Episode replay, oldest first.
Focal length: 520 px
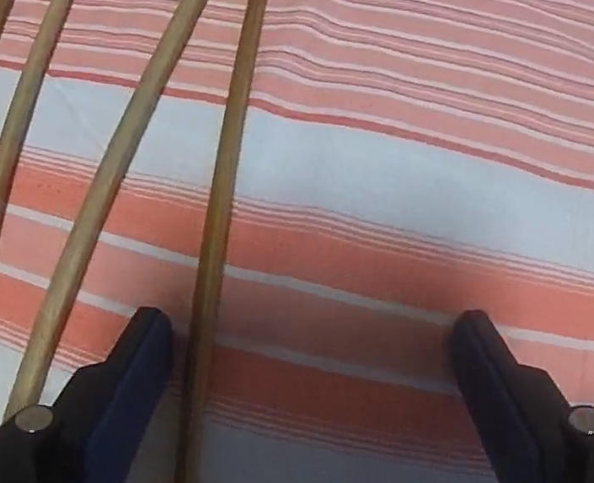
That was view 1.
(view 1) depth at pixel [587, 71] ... 14 centimetres
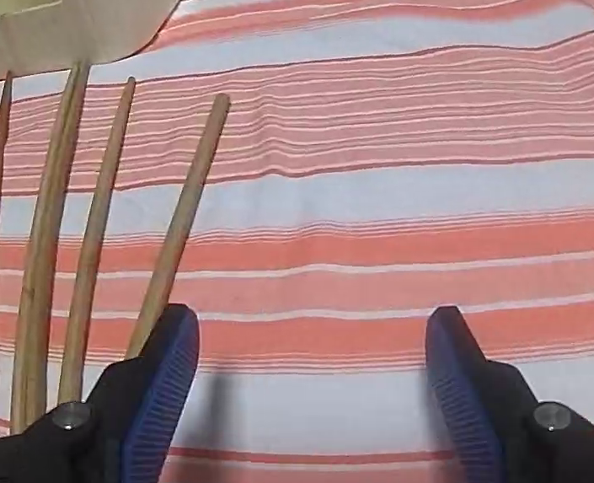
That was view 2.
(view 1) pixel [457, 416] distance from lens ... 12 centimetres
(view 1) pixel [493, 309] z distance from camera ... 12 centimetres
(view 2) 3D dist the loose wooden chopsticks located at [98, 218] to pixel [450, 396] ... 15 centimetres
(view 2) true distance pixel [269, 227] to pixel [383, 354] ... 6 centimetres
